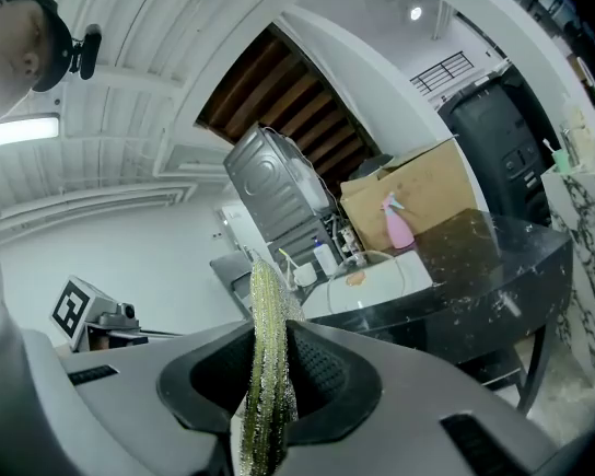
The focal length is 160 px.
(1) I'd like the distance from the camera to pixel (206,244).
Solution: It's about 235.7 cm away.
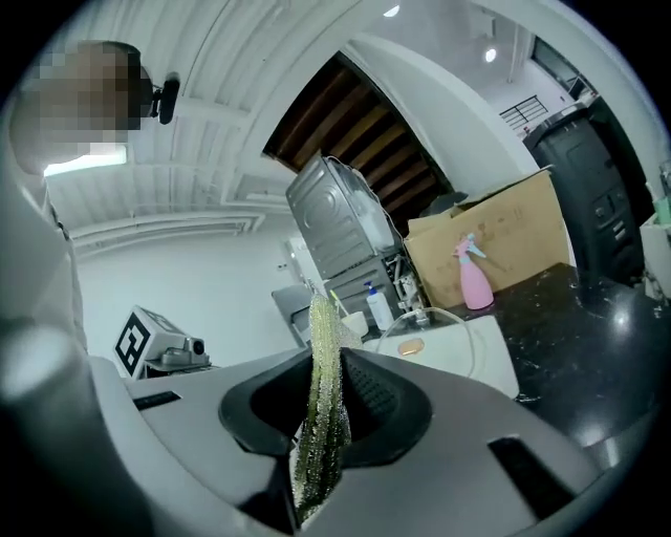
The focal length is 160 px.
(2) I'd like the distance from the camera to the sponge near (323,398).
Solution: It's about 7.7 cm away.
